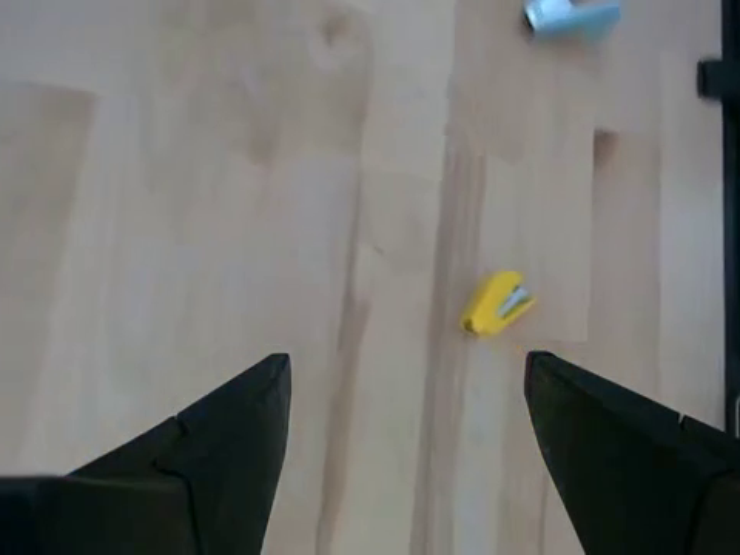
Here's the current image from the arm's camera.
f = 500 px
The spot at pixel (222,293) further away than the spot at pixel (615,483)? (Y/N)
Y.
is the stapler @ (498,302) closer than 0.4m to the camera
(Y/N)
Y.
In this picture, how far from the camera is the spot at pixel (626,509) in m? Reply in plain English.
It's about 0.073m away.
In this image, which is closer: the spot at pixel (344,404) or the spot at pixel (729,347)? Reply in plain English.
The spot at pixel (344,404) is nearer.
